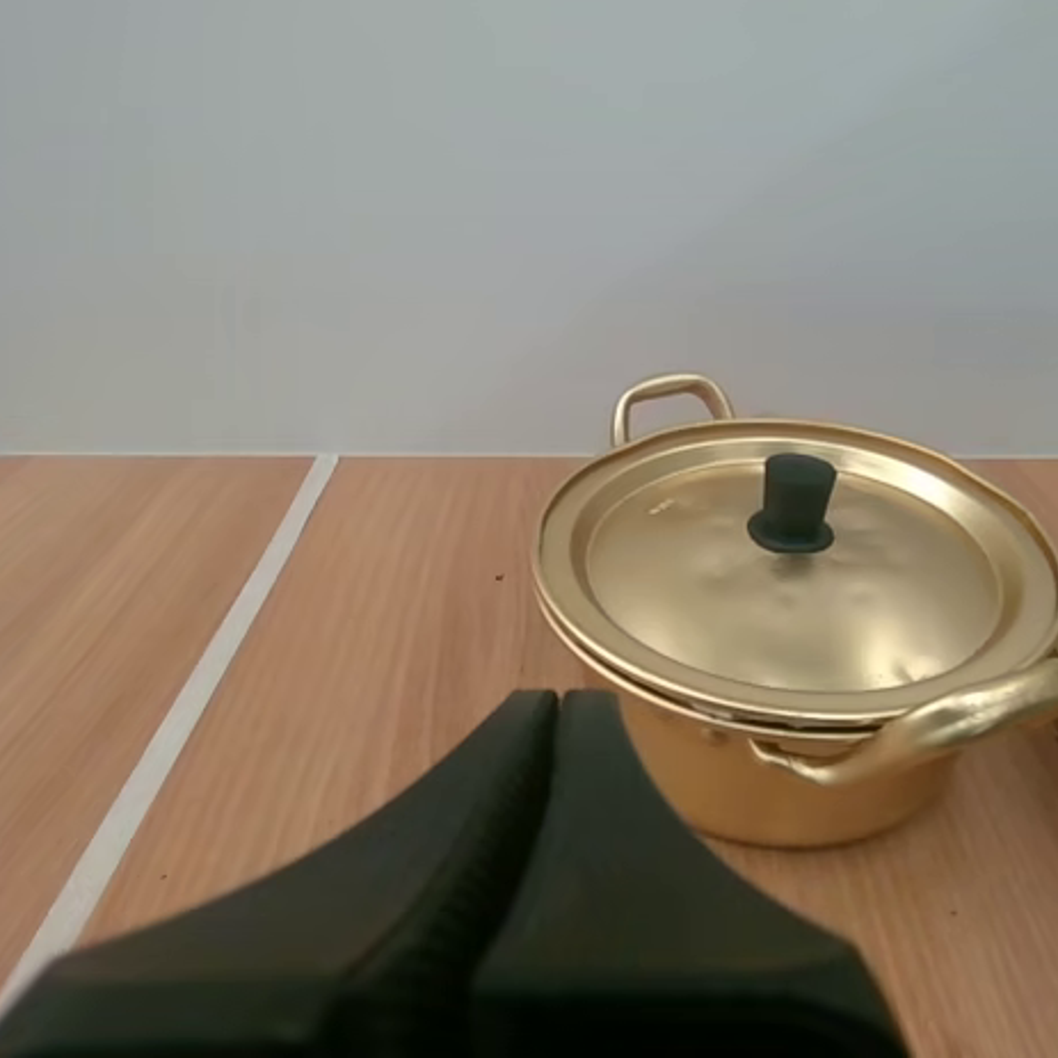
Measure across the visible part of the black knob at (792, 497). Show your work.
Actual size ≈ 3.1 cm
Edge pixels: (789, 554), (795, 453)
Apparent size = √((795 - 789)² + (554 - 453)²) = 101 px
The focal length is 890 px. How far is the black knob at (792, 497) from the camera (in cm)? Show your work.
Distance = focal length · actual size / apparent size = 890 · 3.1 / 101 = 27.3 cm
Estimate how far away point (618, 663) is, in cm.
23.6
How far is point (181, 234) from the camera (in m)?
0.42
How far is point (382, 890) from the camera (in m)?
0.07
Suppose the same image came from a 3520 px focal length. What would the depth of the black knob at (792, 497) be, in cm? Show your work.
Distance = focal length · actual size / apparent size = 3520 · 3.1 / 101 = 108.0 cm
